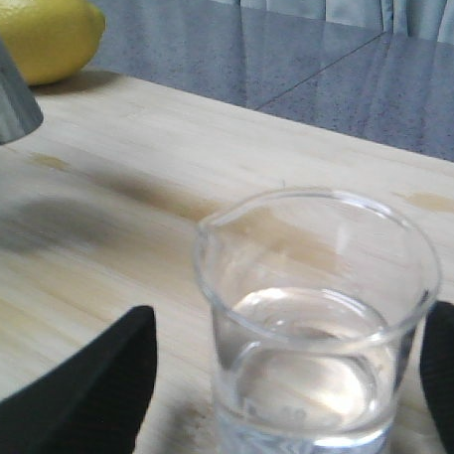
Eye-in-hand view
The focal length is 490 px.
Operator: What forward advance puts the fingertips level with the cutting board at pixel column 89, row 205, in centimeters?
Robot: about 10.0 cm
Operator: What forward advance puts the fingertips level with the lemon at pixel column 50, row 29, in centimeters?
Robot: about 21.2 cm
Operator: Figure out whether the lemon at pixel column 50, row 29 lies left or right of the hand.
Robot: left
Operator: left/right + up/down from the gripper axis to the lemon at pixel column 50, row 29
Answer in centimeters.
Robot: 14.4 cm left / 6.6 cm up
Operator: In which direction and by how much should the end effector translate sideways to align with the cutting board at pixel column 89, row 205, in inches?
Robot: 3.5 in left
